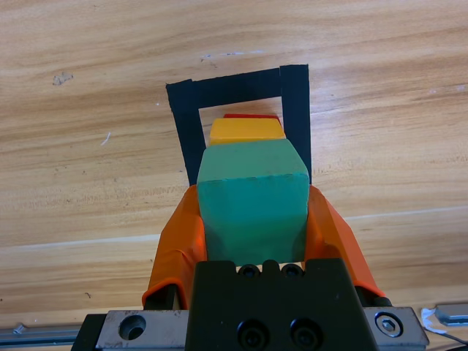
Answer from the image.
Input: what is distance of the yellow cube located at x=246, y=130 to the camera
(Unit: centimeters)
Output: The camera is 15.8 cm from the yellow cube located at x=246, y=130.
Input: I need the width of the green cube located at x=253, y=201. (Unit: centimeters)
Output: 4.1 cm wide.
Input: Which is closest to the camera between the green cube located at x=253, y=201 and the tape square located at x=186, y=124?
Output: The green cube is in front.
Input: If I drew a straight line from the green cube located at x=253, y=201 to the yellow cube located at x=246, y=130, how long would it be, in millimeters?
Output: Around 59 mm.
